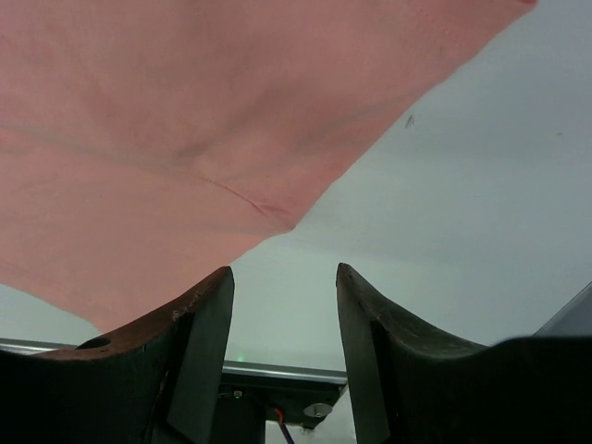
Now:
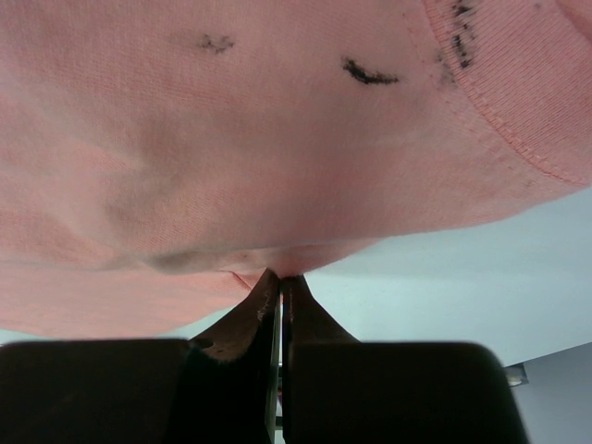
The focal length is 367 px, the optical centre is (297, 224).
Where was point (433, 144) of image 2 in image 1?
[375, 41]
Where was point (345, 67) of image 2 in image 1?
out of view
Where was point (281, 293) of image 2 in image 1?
on the gripper
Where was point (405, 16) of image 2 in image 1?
out of view
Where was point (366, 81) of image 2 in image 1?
out of view
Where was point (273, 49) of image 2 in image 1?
out of view
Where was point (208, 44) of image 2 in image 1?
out of view
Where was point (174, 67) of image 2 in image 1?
out of view
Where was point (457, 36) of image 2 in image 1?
out of view
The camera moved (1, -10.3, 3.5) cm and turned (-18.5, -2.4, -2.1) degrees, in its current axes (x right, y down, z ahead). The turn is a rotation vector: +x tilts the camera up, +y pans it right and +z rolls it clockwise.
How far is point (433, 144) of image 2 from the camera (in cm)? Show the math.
Match in image 1: (375, 41)
Lens distortion: small
With the camera's turn undone = (375, 41) rotated by (18.5, 2.4, 2.1) degrees = (426, -142)
Shift in y = -142 - 144 = -286 px
Pixels from centre = -142 - 224 = -366 px
Depth = (focal length * move down - pixels from centre * move ahead) / shift = (367 * (-10.3) - (-366) * 3.5) / (-286) = (-3780.1 - (-1281)) / (-286) = -2499.1 / (-286) = 8.7 cm
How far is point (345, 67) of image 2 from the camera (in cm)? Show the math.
Match in image 1: out of view, so can't triangulate
Estimated depth: about 7.1 cm
